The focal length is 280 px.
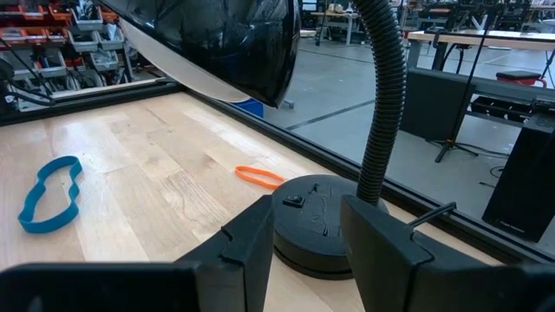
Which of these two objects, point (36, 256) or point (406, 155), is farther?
point (406, 155)

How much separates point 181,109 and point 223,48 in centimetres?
49.6

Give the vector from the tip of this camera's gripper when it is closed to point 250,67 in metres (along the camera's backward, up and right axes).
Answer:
(-0.049, 0.069, -0.027)

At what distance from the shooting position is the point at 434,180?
1.90 m

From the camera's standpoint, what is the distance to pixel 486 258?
0.869ft

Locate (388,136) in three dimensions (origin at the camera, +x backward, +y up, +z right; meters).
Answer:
(-0.218, 0.016, 0.086)

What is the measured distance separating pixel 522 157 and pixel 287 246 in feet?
5.47

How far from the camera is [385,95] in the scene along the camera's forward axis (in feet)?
0.68

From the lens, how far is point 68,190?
1.100ft

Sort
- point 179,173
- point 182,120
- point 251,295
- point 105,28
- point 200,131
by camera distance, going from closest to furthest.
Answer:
point 251,295 < point 179,173 < point 200,131 < point 182,120 < point 105,28

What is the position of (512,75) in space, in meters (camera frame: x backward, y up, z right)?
(-2.329, 0.686, 1.957)

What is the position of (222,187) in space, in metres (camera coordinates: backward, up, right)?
(-0.362, -0.039, -0.073)

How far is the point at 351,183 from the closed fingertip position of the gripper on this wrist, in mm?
229

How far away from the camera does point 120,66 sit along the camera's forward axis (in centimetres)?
198.6

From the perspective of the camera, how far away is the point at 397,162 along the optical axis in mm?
2120

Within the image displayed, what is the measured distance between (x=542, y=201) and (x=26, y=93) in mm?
2041

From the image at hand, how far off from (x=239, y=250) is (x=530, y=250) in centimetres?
31.5

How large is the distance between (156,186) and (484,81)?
2.52 metres

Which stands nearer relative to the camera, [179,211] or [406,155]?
[179,211]

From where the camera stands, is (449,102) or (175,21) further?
(449,102)

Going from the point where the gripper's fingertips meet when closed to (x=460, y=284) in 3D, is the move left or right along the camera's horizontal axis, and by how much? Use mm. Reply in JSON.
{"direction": "right", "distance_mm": 19}

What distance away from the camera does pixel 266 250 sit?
3.34 inches

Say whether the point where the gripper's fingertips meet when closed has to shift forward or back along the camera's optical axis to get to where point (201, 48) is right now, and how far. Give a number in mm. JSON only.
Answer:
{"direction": "forward", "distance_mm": 37}

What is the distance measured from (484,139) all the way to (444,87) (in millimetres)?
679

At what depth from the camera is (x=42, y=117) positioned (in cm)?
55.8

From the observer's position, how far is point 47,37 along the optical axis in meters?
1.67

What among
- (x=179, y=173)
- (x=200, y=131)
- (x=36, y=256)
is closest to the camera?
(x=36, y=256)
